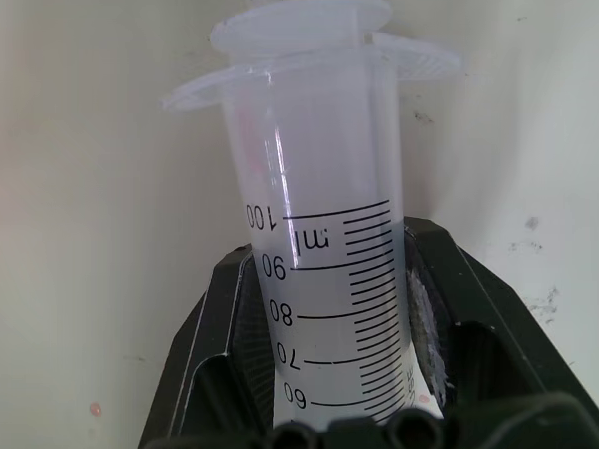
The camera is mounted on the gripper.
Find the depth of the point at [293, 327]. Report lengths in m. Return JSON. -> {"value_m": 0.081}
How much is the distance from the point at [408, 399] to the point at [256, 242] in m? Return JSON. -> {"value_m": 0.053}
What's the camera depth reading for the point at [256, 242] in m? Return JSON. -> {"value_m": 0.081}
